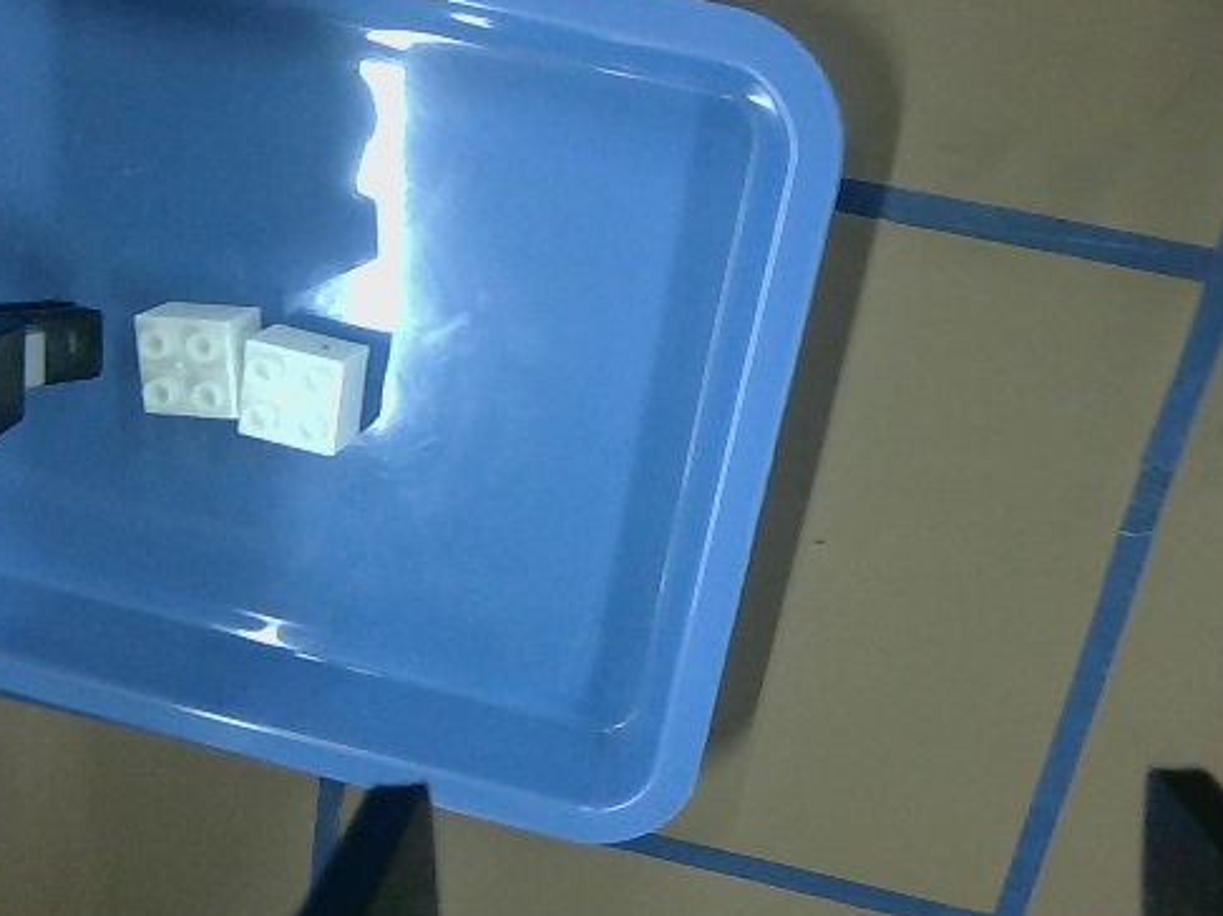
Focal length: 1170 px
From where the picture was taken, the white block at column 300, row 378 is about 35.8 cm away.
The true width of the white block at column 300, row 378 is 3.5 cm.
